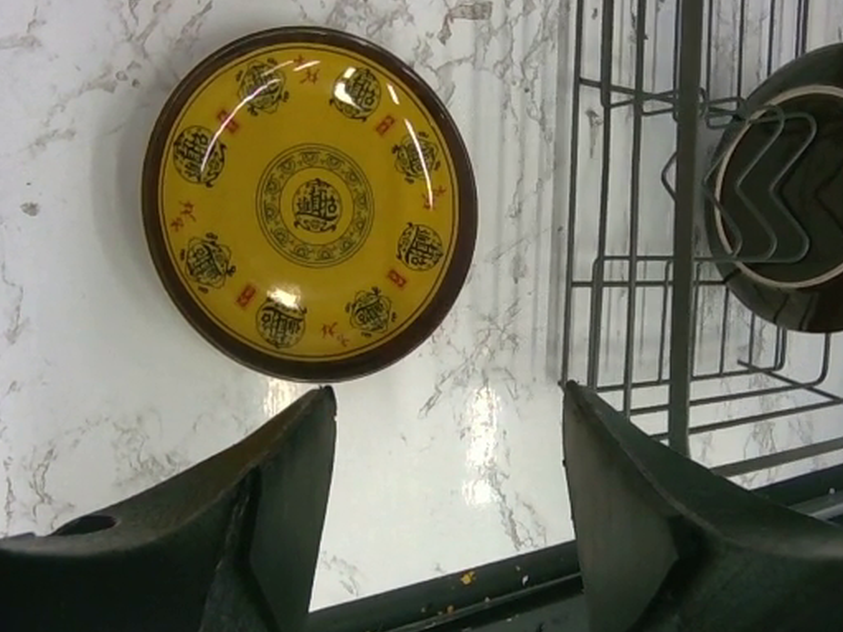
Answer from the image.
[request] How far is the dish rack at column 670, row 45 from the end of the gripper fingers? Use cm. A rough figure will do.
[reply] 35
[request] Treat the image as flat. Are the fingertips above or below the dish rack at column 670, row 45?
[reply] below
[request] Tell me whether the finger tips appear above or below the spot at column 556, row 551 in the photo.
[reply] above
